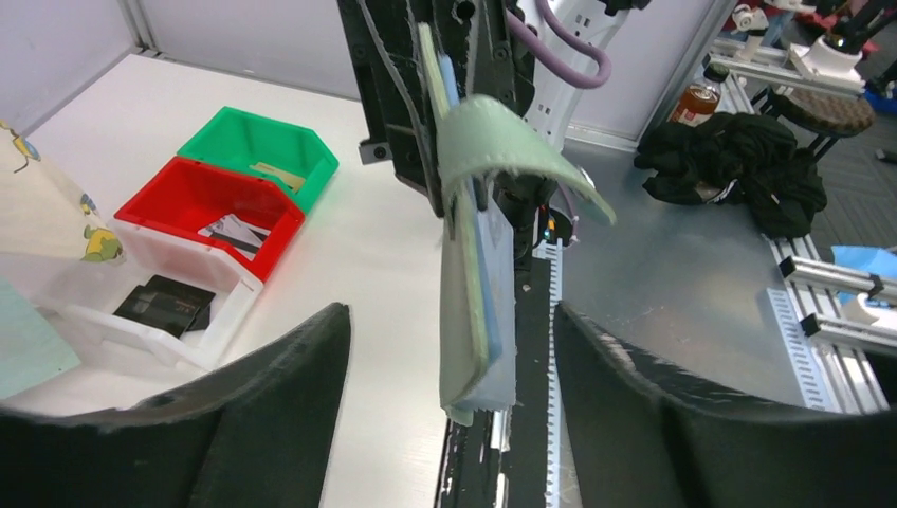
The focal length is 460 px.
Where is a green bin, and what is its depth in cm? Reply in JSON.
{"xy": [248, 143], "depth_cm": 71.3}
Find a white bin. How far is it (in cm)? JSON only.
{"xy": [85, 293], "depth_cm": 51.0}
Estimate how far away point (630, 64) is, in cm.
81.5
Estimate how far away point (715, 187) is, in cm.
81.3
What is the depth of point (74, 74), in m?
0.78
